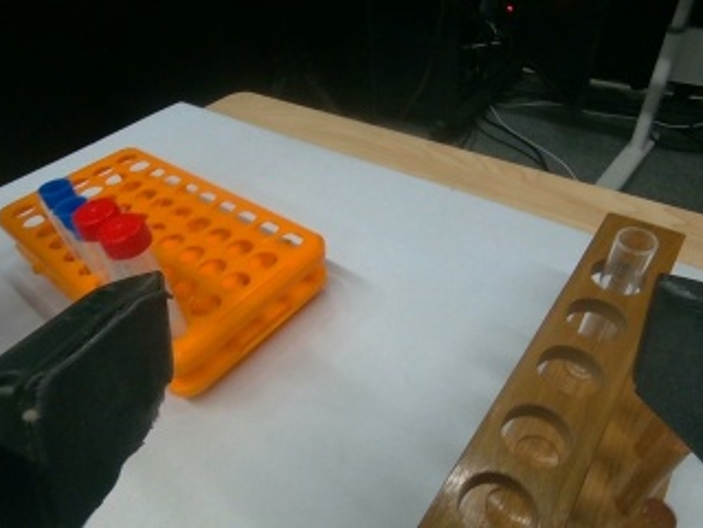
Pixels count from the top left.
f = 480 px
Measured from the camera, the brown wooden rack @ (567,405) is 16.3 cm away.
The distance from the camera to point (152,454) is 25.7 cm.
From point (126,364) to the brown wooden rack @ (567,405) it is 14.5 cm.
